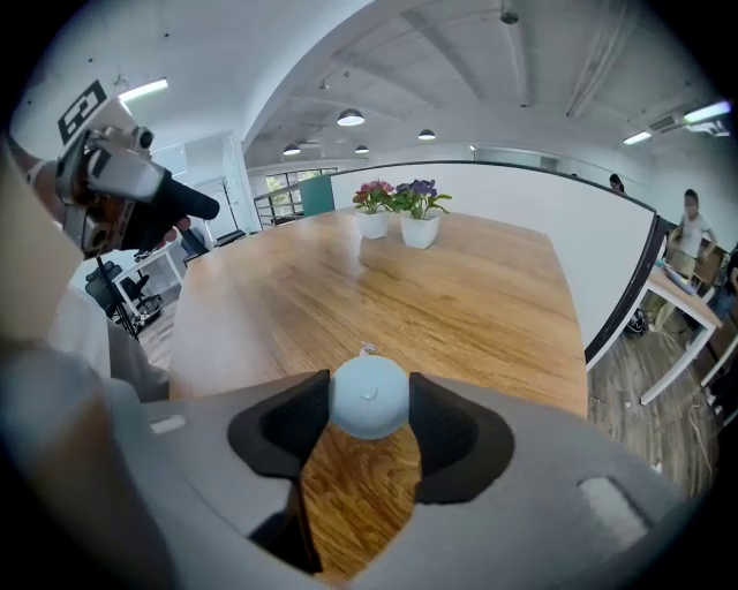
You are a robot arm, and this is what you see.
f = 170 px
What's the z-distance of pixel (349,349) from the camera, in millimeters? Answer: 174 millimeters.
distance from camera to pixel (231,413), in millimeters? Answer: About 46 millimeters.
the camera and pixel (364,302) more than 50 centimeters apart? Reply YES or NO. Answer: NO
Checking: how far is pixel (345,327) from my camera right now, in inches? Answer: I'd estimate 7.9 inches.
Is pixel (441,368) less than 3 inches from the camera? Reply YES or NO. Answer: NO
